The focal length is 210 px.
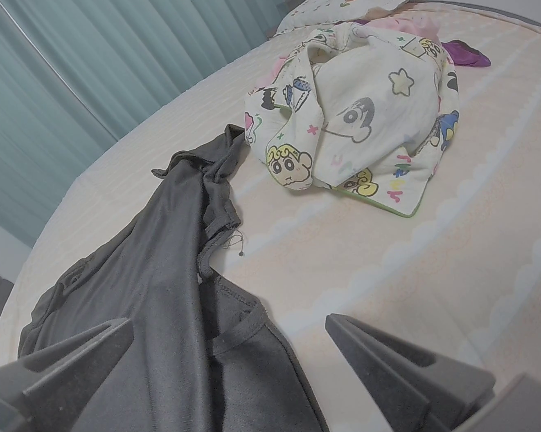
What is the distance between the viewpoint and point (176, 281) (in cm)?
17.8

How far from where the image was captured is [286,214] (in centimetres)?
19.7

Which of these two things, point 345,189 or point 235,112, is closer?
point 345,189

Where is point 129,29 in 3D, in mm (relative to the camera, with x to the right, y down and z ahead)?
(-814, -1201, 857)

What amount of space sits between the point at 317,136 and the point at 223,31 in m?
1.57

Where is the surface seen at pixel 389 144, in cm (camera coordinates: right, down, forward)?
(9.0, -5.1, 14.8)

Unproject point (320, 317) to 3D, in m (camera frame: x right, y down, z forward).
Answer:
(0.035, 0.065, 0.132)

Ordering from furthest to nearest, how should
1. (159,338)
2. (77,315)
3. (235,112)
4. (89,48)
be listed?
(89,48) → (235,112) → (77,315) → (159,338)

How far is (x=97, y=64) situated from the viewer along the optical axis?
88.8 cm

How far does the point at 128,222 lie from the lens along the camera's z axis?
30.3 cm

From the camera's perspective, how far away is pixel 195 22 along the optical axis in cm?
102.1

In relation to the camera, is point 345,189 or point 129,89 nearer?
point 345,189

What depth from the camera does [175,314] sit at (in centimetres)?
15.6

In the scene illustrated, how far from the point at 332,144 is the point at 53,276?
57.5cm

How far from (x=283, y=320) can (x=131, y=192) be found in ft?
1.33

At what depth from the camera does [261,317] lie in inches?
5.50

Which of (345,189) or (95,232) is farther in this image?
(95,232)

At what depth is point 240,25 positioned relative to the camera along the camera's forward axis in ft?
3.78

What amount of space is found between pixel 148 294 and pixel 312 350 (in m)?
0.16

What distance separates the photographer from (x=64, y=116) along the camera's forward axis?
960 mm

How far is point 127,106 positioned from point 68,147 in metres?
0.60

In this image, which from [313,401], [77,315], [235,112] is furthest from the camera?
[235,112]

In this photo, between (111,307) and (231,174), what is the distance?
0.23 metres
